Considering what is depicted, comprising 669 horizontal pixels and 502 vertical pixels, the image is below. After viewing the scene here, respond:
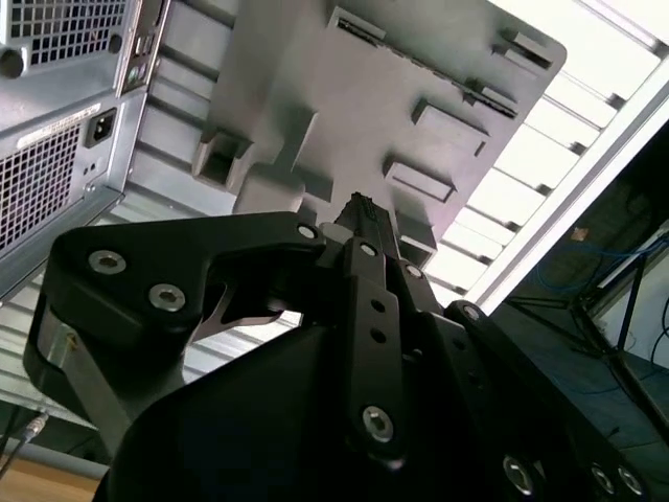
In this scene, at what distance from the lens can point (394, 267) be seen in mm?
130

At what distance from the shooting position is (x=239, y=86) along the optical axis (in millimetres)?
304

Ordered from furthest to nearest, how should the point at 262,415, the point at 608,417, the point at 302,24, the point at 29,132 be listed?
the point at 608,417 → the point at 302,24 → the point at 29,132 → the point at 262,415

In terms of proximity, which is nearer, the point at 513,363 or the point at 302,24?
the point at 513,363

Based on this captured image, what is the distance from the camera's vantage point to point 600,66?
29.0cm

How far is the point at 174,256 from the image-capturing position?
86 millimetres

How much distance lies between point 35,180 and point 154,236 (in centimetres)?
20.8

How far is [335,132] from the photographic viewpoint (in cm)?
31.7

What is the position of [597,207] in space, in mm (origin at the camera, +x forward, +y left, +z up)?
(1218, -784, 119)

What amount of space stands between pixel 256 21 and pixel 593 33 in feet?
0.76

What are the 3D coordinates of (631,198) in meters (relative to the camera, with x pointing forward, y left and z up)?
(1.183, -0.863, 0.143)

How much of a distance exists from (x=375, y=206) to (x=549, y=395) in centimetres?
9.2

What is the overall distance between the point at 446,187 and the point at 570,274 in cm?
122.1

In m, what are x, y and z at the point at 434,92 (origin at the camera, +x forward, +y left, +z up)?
(0.299, -0.073, 0.112)

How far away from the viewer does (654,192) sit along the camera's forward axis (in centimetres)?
116.3

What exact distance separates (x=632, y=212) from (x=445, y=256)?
1.14 m

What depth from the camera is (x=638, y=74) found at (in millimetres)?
292

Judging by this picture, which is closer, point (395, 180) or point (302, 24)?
point (302, 24)

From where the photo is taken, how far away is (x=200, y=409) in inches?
2.44

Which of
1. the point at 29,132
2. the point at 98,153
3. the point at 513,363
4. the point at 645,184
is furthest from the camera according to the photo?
the point at 645,184

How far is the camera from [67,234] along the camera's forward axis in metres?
0.08

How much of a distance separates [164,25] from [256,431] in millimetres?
310

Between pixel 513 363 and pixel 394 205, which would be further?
pixel 394 205
